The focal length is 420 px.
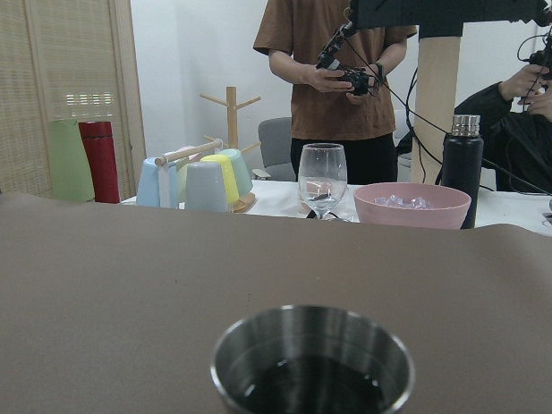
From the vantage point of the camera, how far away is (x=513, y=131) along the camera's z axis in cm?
133.8

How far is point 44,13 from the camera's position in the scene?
145.1 cm

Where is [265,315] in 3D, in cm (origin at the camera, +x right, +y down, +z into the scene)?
(-0.4, 3.9, 15.0)

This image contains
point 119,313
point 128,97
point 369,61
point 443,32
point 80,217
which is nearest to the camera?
point 119,313

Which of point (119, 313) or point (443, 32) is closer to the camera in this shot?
point (119, 313)

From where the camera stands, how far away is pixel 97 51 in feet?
5.56

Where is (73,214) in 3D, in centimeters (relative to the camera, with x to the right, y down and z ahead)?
(-30.5, 1.1, 62.6)

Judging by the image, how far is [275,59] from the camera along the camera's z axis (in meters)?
1.50

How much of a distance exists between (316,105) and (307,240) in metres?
1.10

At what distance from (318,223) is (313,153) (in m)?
0.12

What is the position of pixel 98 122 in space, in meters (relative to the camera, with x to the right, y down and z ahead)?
(-0.345, -0.166, 0.809)

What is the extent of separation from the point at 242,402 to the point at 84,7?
6.088 ft

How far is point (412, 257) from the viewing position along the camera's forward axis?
447 millimetres

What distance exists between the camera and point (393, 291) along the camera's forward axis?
374 mm

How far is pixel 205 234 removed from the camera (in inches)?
20.88

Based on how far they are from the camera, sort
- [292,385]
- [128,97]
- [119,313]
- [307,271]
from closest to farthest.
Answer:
[292,385]
[119,313]
[307,271]
[128,97]

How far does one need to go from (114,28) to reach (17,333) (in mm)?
1750

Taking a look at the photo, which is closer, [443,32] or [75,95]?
[443,32]

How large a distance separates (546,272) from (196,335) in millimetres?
340

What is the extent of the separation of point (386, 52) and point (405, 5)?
44.6 cm

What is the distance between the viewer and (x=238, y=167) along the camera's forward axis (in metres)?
0.81

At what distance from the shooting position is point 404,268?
41.9cm

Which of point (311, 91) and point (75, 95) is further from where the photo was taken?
point (75, 95)
